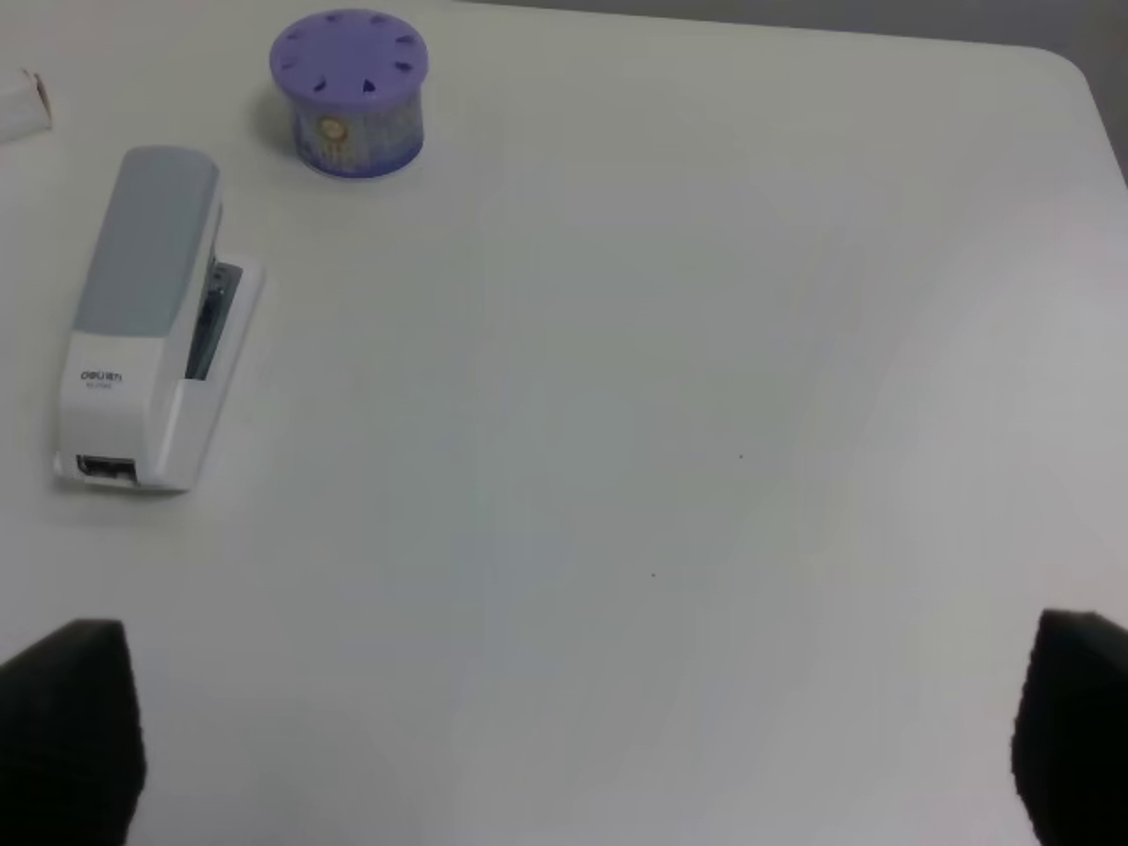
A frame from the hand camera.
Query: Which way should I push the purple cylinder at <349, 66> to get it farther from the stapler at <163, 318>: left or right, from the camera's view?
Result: right
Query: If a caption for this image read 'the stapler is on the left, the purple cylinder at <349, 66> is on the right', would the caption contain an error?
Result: no
